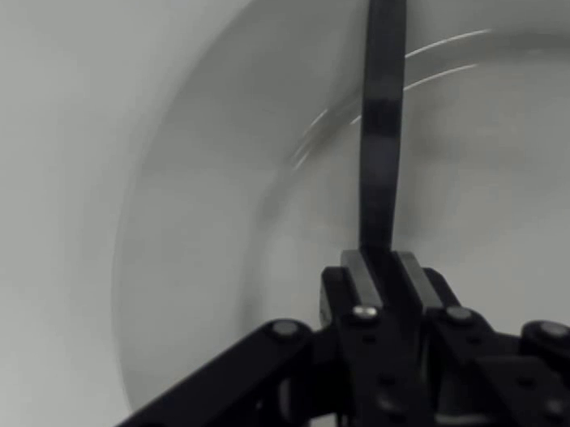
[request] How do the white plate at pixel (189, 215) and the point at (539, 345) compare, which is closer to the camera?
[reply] the point at (539, 345)
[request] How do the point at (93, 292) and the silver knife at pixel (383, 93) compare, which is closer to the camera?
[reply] the silver knife at pixel (383, 93)
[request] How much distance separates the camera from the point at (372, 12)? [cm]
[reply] approx. 16.0 cm
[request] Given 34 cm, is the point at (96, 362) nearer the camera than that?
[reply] yes
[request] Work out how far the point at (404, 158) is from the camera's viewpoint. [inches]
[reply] approx. 7.1 in
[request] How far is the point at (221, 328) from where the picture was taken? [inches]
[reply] approx. 7.2 in
